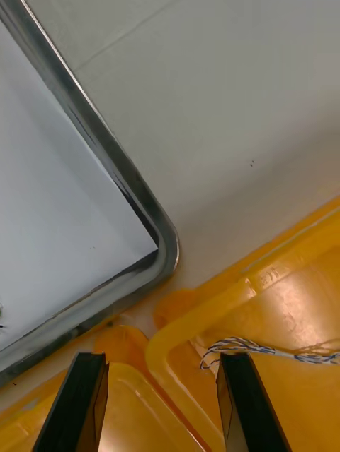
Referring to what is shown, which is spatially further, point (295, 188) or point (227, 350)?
point (227, 350)

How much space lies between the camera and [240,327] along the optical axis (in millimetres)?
262

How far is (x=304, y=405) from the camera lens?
279mm

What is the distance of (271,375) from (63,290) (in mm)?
216

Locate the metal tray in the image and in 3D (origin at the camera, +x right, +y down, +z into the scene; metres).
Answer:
(142, 190), at (-0.016, -0.026, 0.206)

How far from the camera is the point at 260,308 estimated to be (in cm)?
25.9

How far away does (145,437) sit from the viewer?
0.914ft

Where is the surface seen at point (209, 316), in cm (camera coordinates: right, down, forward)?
(3.0, 6.1, 18.7)

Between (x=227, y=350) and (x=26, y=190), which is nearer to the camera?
(x=26, y=190)

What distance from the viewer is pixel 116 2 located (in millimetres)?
212

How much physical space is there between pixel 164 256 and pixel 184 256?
0.036 metres

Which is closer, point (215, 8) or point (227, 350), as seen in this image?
point (215, 8)

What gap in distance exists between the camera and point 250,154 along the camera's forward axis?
0.237 meters

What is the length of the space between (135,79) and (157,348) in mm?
205

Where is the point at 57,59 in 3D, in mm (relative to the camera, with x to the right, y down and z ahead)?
(-73, -115, 191)

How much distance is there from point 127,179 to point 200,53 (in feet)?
0.391

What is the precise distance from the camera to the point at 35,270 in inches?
9.59

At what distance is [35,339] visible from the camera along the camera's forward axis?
242 millimetres
